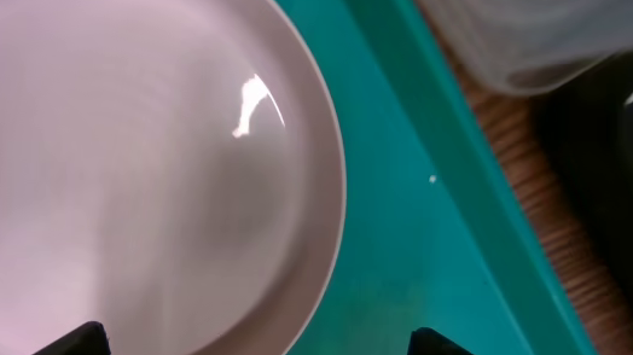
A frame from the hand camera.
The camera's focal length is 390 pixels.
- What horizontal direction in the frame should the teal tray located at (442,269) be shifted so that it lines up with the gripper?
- left
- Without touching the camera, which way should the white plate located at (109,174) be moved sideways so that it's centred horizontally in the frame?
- right
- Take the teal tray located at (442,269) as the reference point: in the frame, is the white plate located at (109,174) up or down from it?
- up
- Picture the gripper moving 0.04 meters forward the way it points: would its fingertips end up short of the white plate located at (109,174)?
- yes
